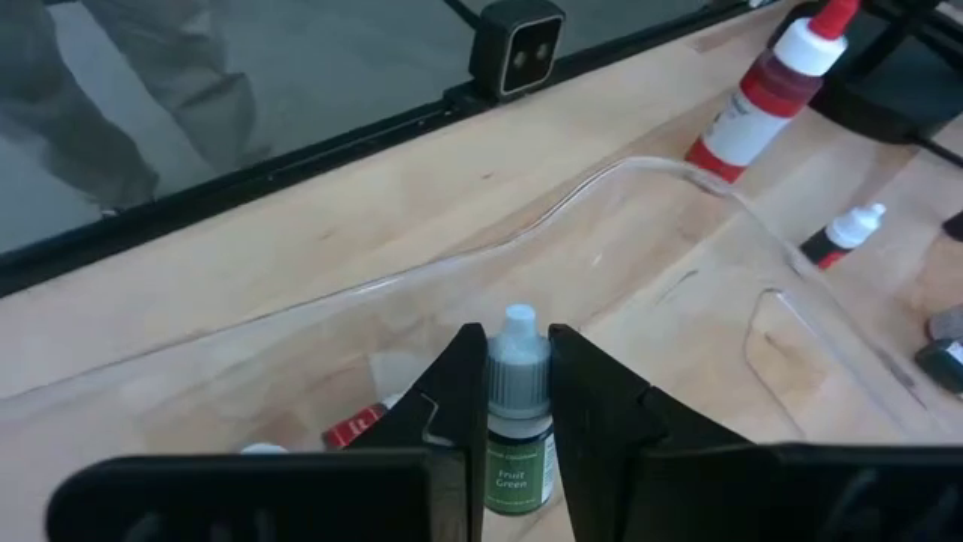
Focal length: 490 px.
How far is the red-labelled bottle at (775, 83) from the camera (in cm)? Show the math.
True span ≈ 3.3 cm
Edges: (754, 65), (804, 106)
Span in the image = √((804 - 754)² + (106 - 65)²) = 65 px
Distance from the camera = focal length × true span / span in the image = 490 × 3.3 / 65 = 24.9 cm
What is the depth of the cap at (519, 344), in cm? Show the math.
True span ≈ 2.3 cm
Edges: (519, 304), (519, 419)
Span in the image = 419 - 304 = 115 px
Distance from the camera = focal length × true span / span in the image = 490 × 2.3 / 115 = 9.8 cm
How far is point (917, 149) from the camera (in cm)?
37.7
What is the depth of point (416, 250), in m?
0.237
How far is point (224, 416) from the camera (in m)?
0.181
